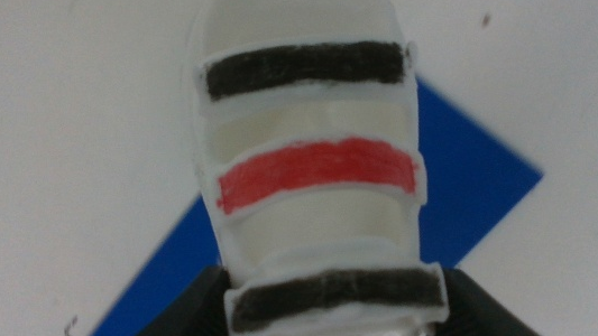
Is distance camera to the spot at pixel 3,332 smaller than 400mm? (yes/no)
yes
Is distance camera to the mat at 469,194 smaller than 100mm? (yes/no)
no
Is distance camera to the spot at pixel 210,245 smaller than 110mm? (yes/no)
no
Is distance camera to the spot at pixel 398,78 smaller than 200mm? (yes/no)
yes
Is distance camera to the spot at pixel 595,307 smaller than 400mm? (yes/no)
yes
